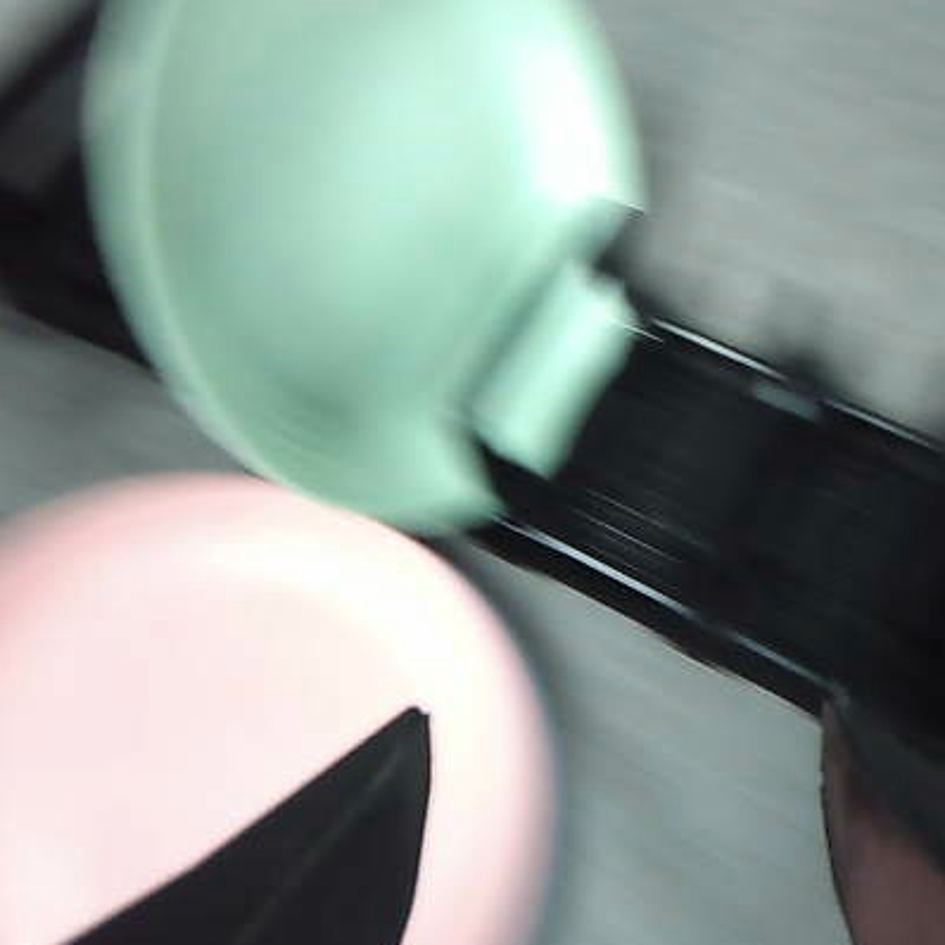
If I wanted my jaws lined up with the green plate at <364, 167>, how far would I slide sideways?
[1] 8.5 centimetres right
[2] 8.5 centimetres left
Answer:
[2] 8.5 centimetres left
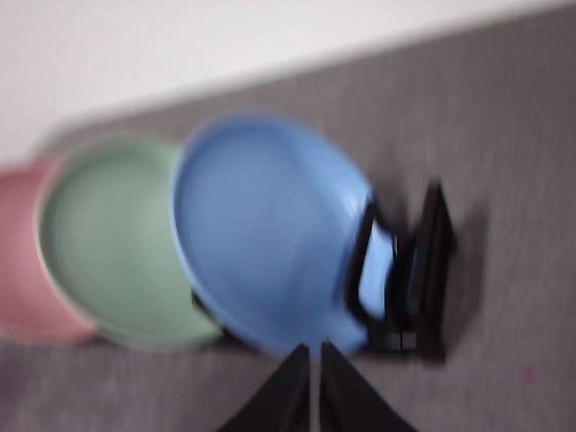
If I wanted my jaws lined up with the blue plate at <268, 201>, how far would I slide sideways?
[1] 3.7 centimetres right
[2] 3.7 centimetres left
Answer:
[2] 3.7 centimetres left
